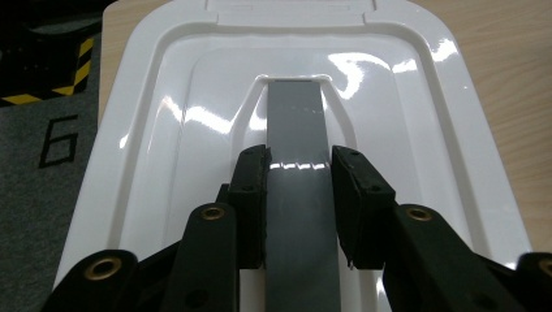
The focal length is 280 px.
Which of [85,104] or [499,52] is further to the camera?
[85,104]

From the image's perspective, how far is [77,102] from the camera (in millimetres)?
1061

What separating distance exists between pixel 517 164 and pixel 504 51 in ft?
0.457

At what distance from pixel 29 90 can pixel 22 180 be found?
0.403 metres

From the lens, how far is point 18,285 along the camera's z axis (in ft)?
2.410

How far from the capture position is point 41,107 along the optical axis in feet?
3.436

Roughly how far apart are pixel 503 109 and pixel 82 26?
1.625m

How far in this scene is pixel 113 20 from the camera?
1.014ft

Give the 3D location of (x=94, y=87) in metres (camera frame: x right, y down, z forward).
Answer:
(-0.713, -0.269, 1.099)

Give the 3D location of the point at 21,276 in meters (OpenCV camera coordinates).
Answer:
(-0.675, 0.319, 0.745)

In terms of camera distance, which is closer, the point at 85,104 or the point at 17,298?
the point at 17,298

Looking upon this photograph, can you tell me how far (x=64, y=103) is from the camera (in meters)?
1.058

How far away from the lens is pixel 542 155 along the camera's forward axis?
0.715 feet

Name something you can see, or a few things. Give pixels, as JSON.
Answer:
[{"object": "white lid", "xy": [195, 130]}, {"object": "grey handle strip", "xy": [298, 161]}]

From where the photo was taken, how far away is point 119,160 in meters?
0.097

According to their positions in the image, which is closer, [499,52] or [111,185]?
[111,185]

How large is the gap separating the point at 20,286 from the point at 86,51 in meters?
0.941

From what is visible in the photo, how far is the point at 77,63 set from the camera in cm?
117.3
